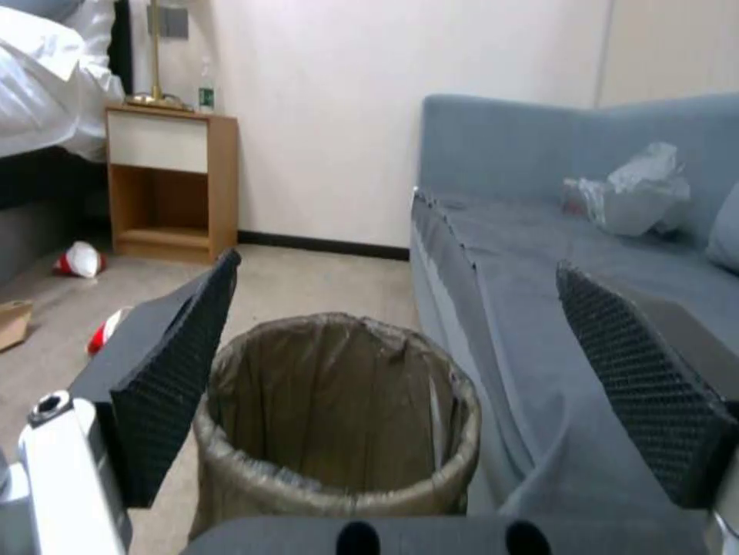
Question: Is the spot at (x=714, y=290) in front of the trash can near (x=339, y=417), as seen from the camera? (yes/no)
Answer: No.

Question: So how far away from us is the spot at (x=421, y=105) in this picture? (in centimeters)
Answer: Around 155.9 centimeters.

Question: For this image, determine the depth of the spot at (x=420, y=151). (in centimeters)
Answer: Around 149.8 centimeters.

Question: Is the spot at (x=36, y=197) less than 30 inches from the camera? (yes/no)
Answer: No.

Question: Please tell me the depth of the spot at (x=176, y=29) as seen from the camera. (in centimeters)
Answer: Around 147.8 centimeters.

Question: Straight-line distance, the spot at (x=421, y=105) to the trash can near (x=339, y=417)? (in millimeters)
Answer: Around 1319 millimeters.

